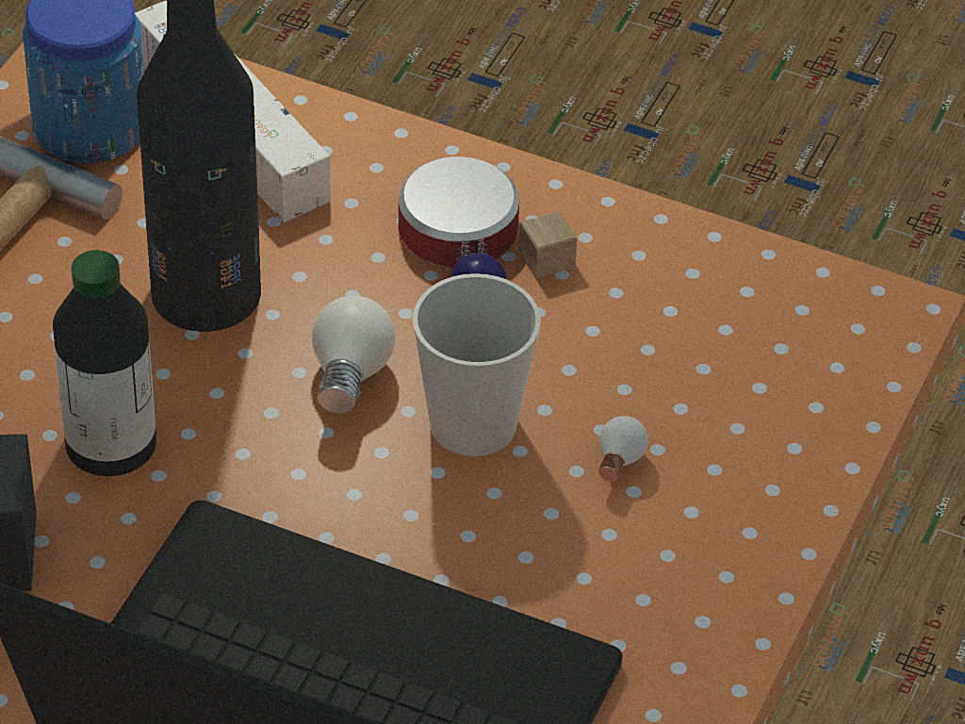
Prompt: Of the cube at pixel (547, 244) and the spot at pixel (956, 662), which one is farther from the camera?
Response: spot at pixel (956, 662)

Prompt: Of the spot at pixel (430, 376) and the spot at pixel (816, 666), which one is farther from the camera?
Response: spot at pixel (816, 666)

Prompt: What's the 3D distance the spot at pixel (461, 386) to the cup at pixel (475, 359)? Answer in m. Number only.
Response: 0.08

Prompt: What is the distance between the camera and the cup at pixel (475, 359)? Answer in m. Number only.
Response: 2.16

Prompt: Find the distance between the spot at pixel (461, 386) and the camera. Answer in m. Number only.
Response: 2.09

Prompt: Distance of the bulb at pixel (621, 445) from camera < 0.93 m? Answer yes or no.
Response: no

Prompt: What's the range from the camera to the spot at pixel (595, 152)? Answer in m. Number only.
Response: 3.33

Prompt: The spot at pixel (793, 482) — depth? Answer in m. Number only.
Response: 2.14

